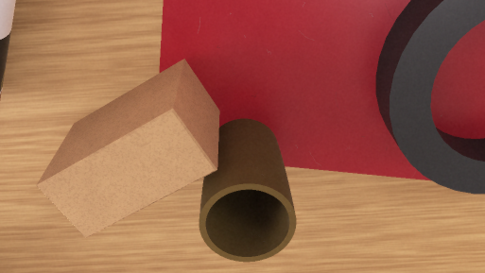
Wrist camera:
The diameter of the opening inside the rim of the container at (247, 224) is 35 millimetres.
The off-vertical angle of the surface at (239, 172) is 1°.
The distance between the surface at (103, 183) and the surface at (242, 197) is 76 millimetres.
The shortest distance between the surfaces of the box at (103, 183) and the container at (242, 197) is 6 millimetres.
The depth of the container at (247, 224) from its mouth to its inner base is 59 millimetres.
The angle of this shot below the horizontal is 62°.
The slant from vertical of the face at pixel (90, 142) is 0°.
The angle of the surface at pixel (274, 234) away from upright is 0°.
